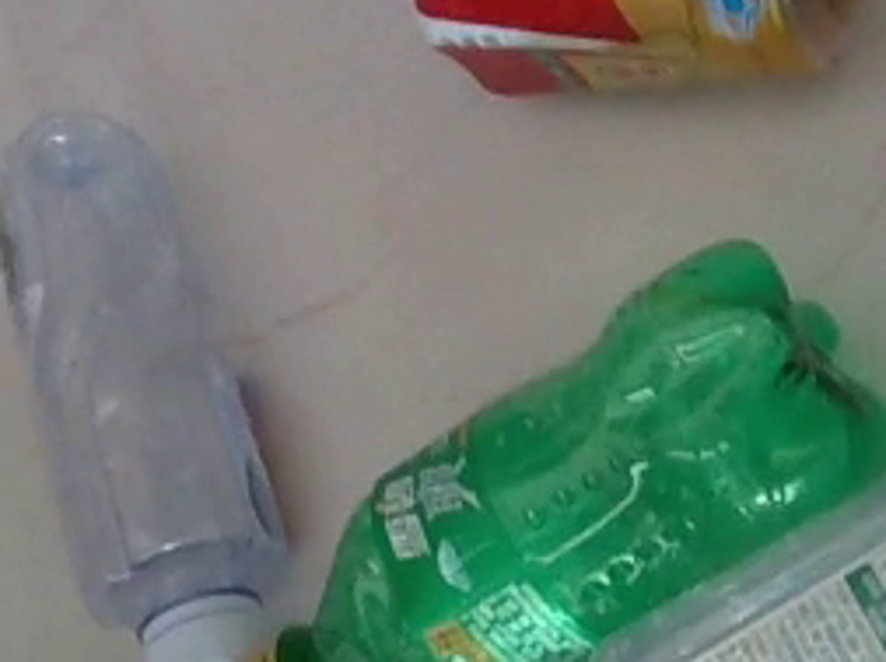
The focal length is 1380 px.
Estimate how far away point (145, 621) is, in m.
0.354
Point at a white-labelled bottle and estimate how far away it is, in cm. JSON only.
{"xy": [173, 523], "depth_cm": 34.5}
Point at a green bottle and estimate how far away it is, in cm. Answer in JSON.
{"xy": [702, 432], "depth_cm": 25.8}
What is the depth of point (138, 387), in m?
0.366
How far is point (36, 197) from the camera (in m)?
0.402
